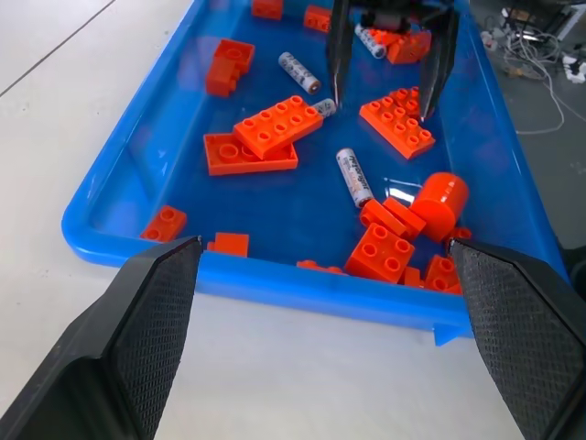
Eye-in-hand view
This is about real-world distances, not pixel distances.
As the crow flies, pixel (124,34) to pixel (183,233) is 9 inches.
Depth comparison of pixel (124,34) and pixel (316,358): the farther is pixel (124,34).
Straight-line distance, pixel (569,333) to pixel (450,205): 7 inches.
